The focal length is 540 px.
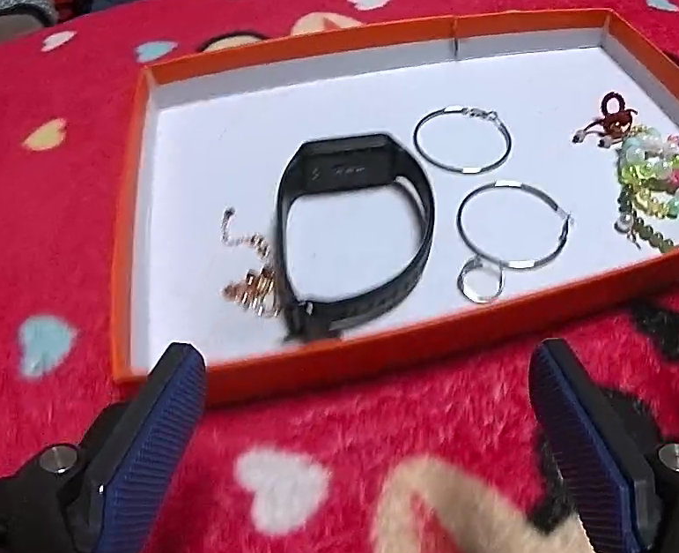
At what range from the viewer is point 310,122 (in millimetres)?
278

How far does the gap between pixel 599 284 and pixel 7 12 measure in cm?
124.6

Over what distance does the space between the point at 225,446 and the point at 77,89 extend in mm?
278

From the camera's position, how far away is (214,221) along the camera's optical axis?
24.0 cm

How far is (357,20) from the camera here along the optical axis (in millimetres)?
354

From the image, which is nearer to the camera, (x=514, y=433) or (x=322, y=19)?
(x=514, y=433)

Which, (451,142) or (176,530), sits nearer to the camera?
(176,530)

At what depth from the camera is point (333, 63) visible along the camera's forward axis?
11.58 inches

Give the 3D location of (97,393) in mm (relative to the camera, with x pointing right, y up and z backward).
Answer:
(-94, -48, -194)

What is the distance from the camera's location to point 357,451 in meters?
0.176

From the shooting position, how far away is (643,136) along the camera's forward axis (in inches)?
9.51

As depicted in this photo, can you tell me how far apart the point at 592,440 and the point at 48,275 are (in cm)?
23.6

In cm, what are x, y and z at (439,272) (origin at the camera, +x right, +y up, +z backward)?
(4.0, 0.1, -21.7)

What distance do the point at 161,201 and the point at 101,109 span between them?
112mm

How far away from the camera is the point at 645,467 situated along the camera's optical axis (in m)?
0.068

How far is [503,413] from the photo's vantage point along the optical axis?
179mm

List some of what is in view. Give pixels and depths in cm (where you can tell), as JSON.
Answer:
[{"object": "red monkey-print blanket", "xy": [451, 516], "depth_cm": 15.9}, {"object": "red charm", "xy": [613, 121], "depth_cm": 25.8}, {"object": "orange tray", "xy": [426, 354], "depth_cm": 18.7}, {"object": "small ring", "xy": [483, 280]}, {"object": "gold chain", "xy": [258, 287]}, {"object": "black watch band", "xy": [355, 233]}]

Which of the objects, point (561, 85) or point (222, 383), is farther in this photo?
point (561, 85)
